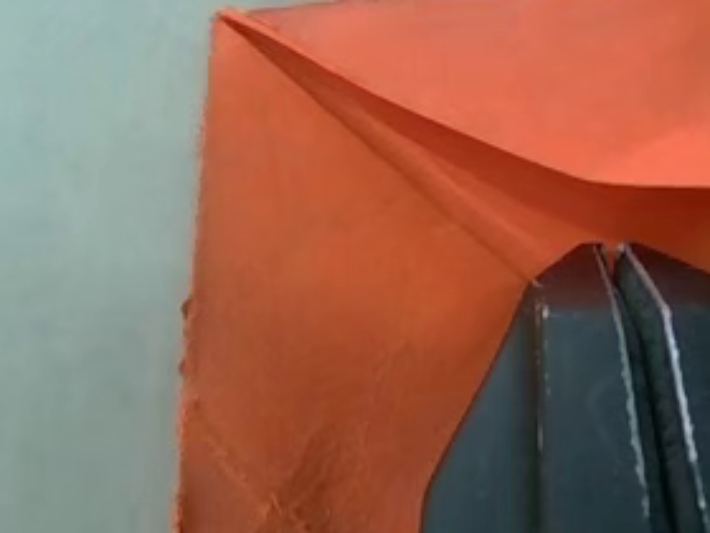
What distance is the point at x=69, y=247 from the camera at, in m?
0.113 m
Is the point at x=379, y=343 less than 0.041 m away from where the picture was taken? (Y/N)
N
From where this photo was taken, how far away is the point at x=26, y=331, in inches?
4.2 in
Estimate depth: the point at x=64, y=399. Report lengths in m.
0.102 m
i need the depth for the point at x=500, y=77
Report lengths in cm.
11.2 cm
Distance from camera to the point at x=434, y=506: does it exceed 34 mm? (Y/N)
Y
